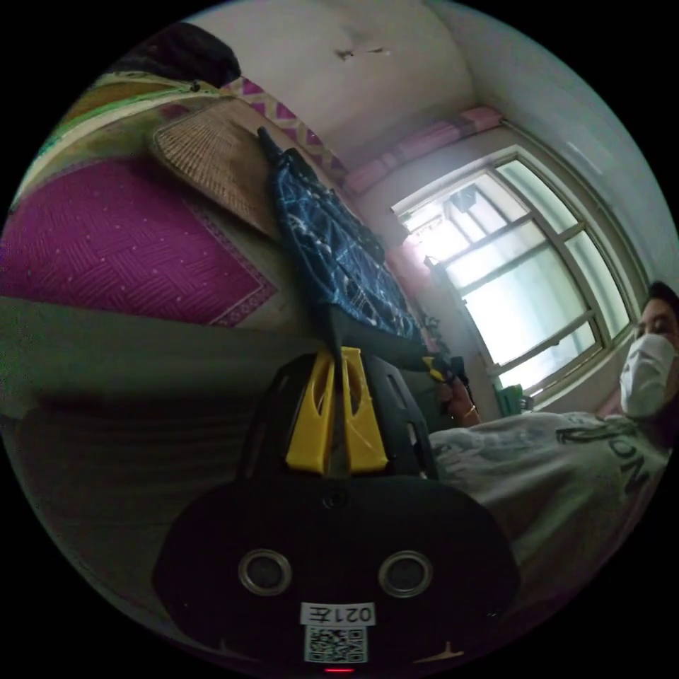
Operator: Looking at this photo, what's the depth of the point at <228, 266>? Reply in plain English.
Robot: I'd estimate 16.0cm.
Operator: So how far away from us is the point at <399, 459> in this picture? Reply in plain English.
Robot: Depth: 6.2cm.
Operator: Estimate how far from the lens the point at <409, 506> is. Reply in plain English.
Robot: Roughly 4.3cm from the viewpoint.
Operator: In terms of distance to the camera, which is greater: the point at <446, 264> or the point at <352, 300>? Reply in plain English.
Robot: The point at <446, 264> is the farther one.
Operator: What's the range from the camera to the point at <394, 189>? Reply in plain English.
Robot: 193.3cm from the camera.
